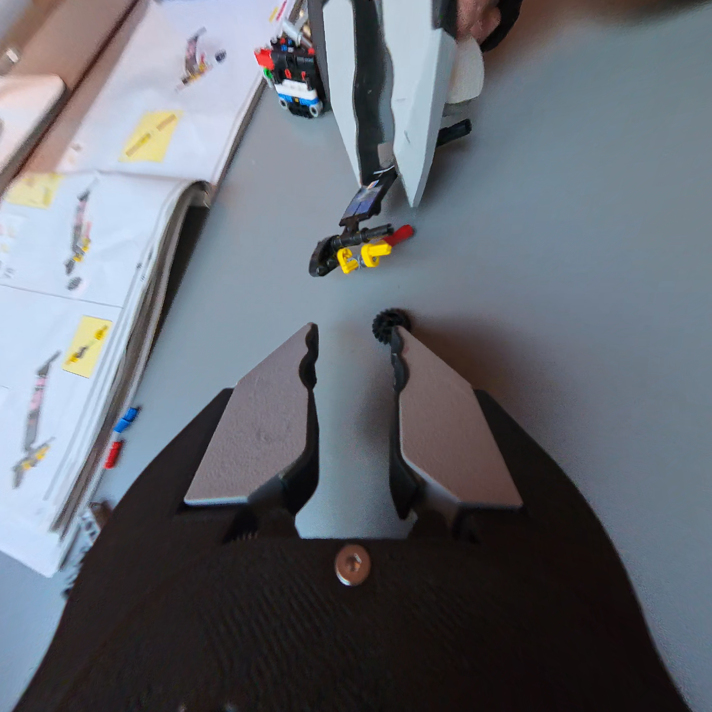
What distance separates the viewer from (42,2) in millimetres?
296

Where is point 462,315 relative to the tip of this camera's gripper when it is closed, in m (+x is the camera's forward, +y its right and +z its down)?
(0.010, 0.058, -0.007)

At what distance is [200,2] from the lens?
33.0 cm

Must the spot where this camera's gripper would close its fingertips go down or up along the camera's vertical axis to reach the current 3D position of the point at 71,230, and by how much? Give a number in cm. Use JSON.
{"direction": "up", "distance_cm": 8.4}

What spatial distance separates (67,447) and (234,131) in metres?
0.259

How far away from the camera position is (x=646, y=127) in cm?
17.2

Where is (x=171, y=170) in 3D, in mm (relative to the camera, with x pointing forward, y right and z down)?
(249, -154, -155)

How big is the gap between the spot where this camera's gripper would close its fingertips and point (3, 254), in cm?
31.5

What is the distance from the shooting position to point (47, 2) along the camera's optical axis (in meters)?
0.301

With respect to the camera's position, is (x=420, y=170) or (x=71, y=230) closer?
(x=420, y=170)

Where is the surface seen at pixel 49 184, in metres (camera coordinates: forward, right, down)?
(0.255, -0.262, -0.147)

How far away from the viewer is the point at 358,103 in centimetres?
15.9

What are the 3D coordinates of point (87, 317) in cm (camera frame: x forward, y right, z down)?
(20.4, -18.3, -2.7)

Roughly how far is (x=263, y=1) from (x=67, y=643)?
0.478 m

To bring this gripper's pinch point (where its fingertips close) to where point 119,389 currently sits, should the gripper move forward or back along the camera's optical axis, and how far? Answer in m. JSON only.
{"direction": "forward", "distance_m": 0.036}

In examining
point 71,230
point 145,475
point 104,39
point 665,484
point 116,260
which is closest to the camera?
point 145,475

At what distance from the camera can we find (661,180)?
16.1cm

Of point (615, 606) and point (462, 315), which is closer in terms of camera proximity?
point (615, 606)

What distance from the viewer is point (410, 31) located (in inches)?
4.91

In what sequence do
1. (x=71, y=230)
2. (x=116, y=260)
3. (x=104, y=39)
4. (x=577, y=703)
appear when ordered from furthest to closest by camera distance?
(x=104, y=39) → (x=71, y=230) → (x=116, y=260) → (x=577, y=703)

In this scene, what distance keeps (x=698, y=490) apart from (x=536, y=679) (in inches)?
5.44

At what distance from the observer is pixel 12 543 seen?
176mm

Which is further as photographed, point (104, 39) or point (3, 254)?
point (104, 39)

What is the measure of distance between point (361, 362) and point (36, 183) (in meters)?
0.329

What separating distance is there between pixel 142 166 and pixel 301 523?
1.024 ft

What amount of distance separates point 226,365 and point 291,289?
0.206ft

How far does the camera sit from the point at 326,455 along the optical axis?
6.11 inches
